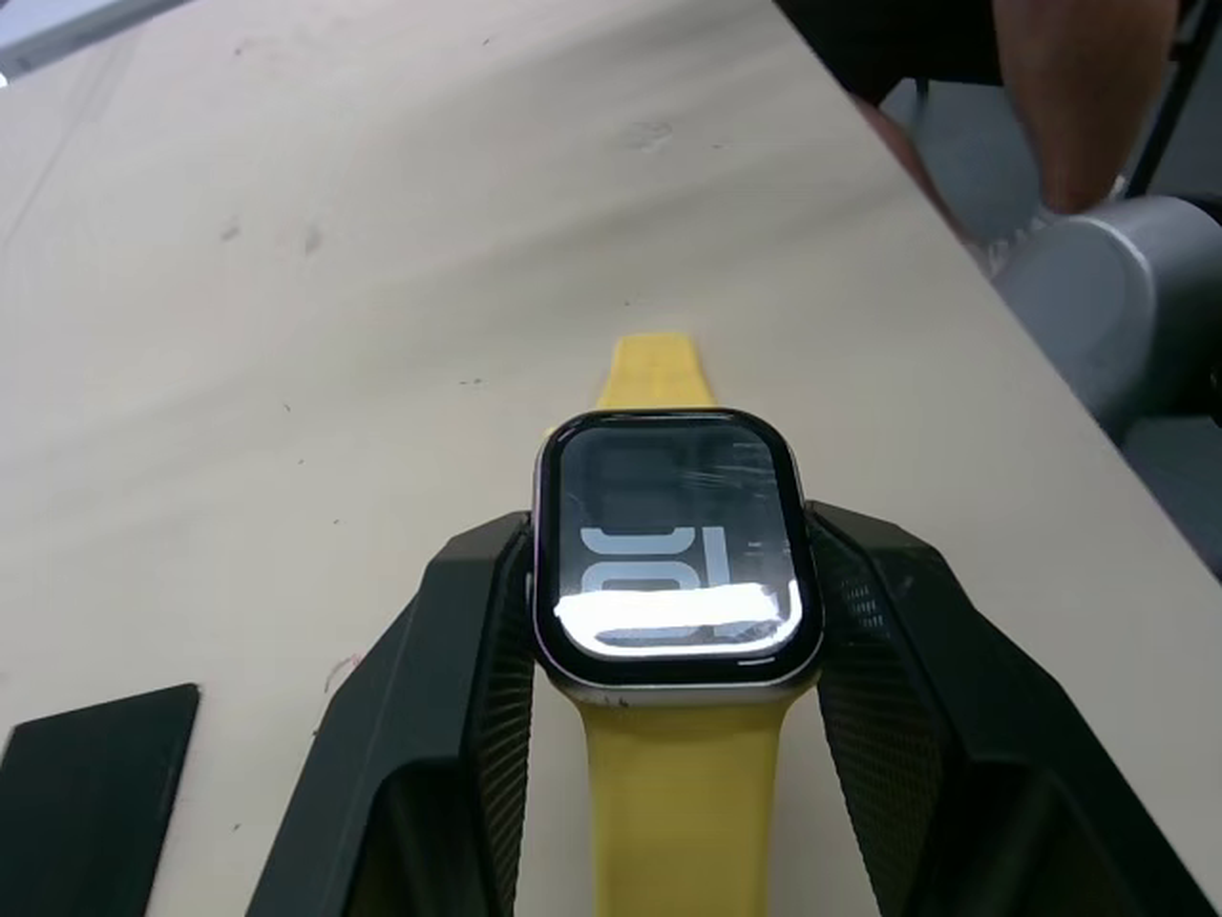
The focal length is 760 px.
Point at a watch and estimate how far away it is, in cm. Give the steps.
Location: (676, 587)
Edge pixels: (533, 626), (821, 626)
Size in pixels = 821 - 533 = 288 px
Physical size ≈ 3.2 cm
Depth = focal length * physical size / size in pixels = 760 * 3.2 / 288 = 8.4 cm
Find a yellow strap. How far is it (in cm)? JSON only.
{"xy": [680, 774], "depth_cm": 8.4}
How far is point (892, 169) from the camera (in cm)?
27.1
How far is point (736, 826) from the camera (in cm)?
8.4
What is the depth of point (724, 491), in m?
0.09
